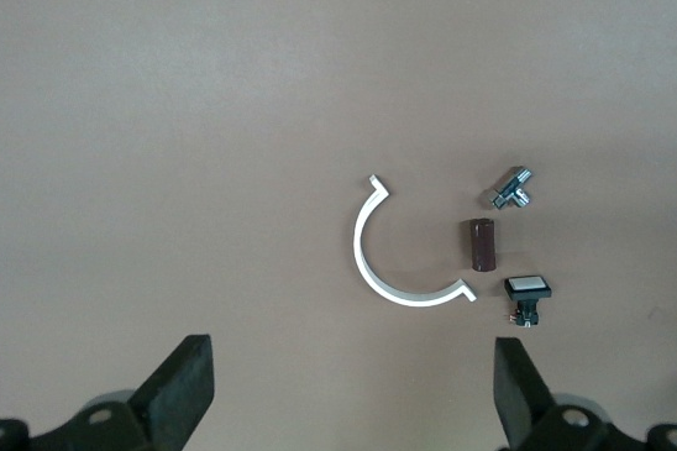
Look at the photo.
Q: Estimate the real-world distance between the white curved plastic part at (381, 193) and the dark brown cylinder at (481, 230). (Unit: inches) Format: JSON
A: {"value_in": 5.1}
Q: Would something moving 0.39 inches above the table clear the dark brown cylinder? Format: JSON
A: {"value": false}
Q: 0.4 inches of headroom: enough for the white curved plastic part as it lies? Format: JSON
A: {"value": false}
